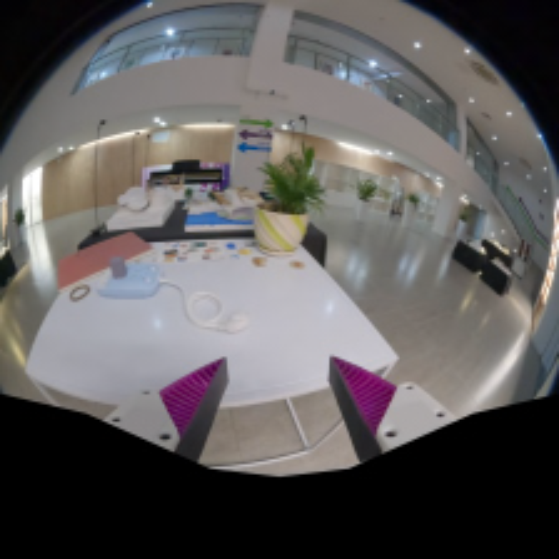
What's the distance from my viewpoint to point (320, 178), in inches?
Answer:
I'd estimate 213.2 in.
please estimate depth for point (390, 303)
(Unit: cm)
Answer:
200.2 cm from the camera.
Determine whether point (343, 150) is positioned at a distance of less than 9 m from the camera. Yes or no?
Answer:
Yes
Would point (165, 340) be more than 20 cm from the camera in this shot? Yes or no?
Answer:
Yes
